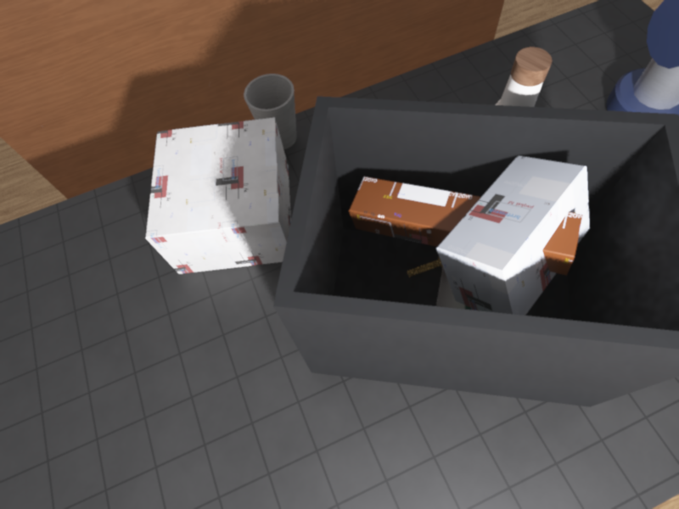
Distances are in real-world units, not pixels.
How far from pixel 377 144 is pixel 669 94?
0.42m

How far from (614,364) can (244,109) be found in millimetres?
912

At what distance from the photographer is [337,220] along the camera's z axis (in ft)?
1.73

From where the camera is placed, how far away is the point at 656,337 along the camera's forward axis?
0.965ft

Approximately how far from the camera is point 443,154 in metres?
0.44

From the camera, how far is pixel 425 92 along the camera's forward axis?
69.6cm

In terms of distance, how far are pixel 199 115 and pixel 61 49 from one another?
0.28 metres

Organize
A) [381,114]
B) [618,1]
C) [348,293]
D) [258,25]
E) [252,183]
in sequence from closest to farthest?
[381,114] → [252,183] → [348,293] → [618,1] → [258,25]

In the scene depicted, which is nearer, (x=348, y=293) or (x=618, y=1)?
(x=348, y=293)

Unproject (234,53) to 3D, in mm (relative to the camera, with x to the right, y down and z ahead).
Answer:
(-209, -401, 908)

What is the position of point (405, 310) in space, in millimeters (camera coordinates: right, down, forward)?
(45, 38, 314)

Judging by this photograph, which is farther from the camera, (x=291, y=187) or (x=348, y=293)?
(x=291, y=187)

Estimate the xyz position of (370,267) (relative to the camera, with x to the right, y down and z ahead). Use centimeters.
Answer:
(3.9, 1.6, 56.8)

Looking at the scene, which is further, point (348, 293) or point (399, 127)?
point (348, 293)

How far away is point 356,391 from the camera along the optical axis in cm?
50.6

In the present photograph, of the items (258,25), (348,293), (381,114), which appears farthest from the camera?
(258,25)

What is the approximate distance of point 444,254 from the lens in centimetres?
38.2

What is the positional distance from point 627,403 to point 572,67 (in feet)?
1.63

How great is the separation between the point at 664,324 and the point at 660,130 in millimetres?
159

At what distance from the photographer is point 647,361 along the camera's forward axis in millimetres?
321

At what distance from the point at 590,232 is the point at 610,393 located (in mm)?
170

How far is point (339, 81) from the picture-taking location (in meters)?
1.08

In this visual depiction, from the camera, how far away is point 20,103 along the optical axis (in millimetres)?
818
